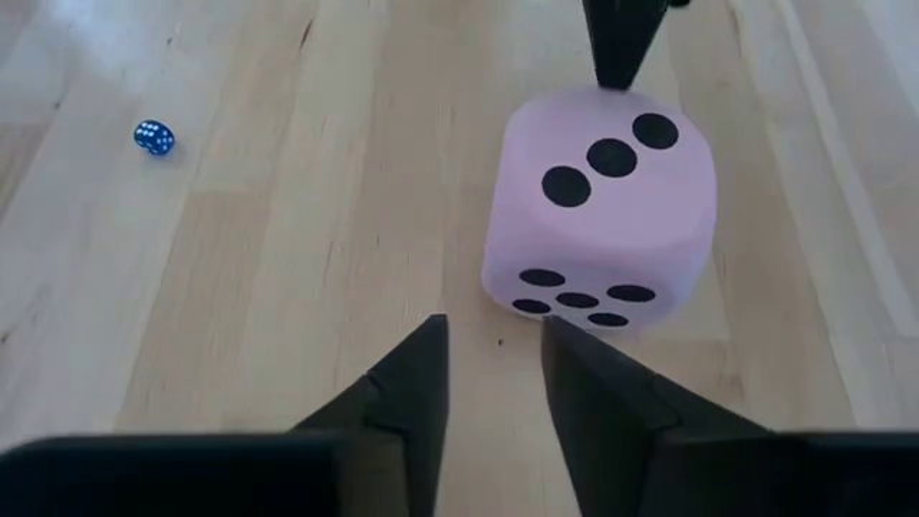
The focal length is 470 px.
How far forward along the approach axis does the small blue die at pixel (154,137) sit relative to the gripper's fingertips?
Roughly 16.3 cm.

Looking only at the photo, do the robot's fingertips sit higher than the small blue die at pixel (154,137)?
No.

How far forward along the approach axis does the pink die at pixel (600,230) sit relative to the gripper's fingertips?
Roughly 5.5 cm.

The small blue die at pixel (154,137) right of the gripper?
no

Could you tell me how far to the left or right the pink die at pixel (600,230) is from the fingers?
Around 3.8 cm to the right.

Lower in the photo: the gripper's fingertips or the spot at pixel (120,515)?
In the photo, the spot at pixel (120,515) appears lower than the gripper's fingertips.

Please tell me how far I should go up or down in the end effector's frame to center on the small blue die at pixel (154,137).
Go 2.7 cm up.

